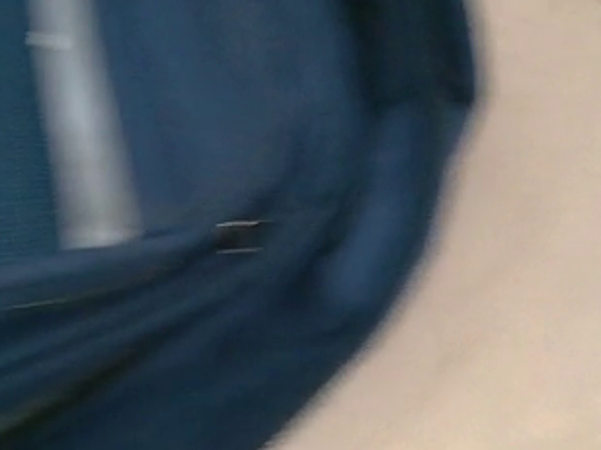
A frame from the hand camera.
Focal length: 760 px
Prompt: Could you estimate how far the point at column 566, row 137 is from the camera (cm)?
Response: The depth is 31.5 cm.

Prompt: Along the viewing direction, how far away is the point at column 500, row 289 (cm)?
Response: Roughly 27.4 cm from the viewpoint.

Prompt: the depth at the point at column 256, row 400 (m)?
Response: It's 0.201 m away.

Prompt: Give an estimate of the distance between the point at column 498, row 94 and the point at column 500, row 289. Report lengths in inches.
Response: Roughly 3.4 in.

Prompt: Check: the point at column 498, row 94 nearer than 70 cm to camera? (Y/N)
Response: Y

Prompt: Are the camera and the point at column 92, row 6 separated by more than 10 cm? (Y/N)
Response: Y

